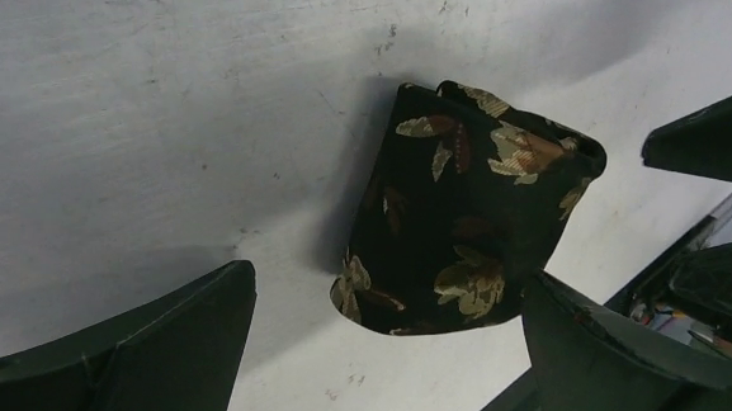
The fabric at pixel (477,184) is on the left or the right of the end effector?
Right.
